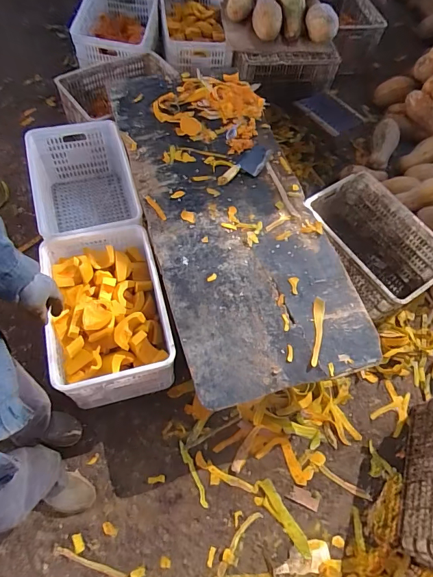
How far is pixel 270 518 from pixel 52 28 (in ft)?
8.02

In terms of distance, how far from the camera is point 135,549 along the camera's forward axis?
1164 millimetres

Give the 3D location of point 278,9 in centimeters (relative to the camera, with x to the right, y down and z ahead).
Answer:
(26.1, -117.2, 161.3)

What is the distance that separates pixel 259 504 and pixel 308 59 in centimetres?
187.3

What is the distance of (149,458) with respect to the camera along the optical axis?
1.27 meters

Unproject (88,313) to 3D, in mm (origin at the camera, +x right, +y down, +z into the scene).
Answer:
(-387, 75, 1154)

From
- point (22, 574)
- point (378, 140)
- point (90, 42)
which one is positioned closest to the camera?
point (22, 574)

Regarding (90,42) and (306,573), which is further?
(90,42)

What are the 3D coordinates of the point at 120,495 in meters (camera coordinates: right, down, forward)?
(-0.303, 0.656, 1.214)

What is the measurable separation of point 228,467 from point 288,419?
10.17 inches

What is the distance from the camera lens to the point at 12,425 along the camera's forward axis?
56.8cm

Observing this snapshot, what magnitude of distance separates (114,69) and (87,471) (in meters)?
1.61

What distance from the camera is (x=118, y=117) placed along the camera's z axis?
1.47 metres

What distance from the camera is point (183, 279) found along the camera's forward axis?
1.23 m

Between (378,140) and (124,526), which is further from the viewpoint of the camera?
(378,140)

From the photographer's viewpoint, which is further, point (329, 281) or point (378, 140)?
point (378, 140)

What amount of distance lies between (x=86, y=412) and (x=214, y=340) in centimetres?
53.0

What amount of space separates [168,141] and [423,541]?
1.55m

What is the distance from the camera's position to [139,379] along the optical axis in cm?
120.2

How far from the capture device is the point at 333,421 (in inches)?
54.10

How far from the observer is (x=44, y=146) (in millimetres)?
1480

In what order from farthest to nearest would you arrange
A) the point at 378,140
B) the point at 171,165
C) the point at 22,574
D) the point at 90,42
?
the point at 378,140
the point at 90,42
the point at 171,165
the point at 22,574

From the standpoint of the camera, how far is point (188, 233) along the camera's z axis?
1.30 m
